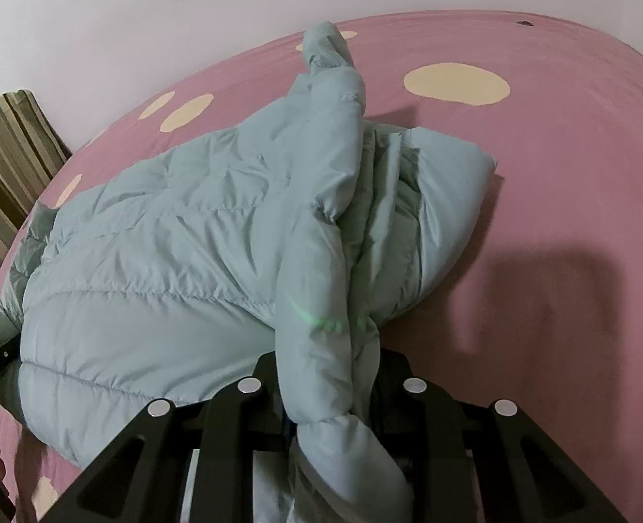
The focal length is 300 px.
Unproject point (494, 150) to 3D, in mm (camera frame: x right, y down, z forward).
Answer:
(119, -77, 171)

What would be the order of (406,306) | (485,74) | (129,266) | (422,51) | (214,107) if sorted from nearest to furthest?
1. (406,306)
2. (129,266)
3. (485,74)
4. (422,51)
5. (214,107)

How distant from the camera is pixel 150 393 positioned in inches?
4.74

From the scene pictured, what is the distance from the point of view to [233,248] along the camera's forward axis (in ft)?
0.496

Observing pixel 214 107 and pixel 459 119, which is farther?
pixel 214 107

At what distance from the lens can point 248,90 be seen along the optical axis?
35.6cm

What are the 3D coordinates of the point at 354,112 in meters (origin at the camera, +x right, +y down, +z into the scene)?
(0.013, -0.062, 0.113)

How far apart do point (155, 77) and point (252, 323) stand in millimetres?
799

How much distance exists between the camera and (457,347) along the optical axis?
11.5 centimetres

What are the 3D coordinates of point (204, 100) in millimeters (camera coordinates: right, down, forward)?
(-187, -254, 401)

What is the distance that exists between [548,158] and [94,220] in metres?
0.396

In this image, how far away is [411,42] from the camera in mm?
315

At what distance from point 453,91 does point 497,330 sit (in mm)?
219

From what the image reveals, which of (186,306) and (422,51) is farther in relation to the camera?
(422,51)

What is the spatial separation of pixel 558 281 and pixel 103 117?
1.091 m

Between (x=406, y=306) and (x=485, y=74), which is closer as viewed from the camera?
(x=406, y=306)

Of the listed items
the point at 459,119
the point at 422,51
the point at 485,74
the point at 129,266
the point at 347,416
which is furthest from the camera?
the point at 422,51

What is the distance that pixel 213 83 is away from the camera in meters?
0.445

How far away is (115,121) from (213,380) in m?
0.888

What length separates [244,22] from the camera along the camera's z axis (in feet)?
1.584

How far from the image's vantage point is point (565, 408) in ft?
0.272

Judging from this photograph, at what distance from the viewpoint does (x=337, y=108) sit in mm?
114

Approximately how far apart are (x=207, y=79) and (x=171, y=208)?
0.446m
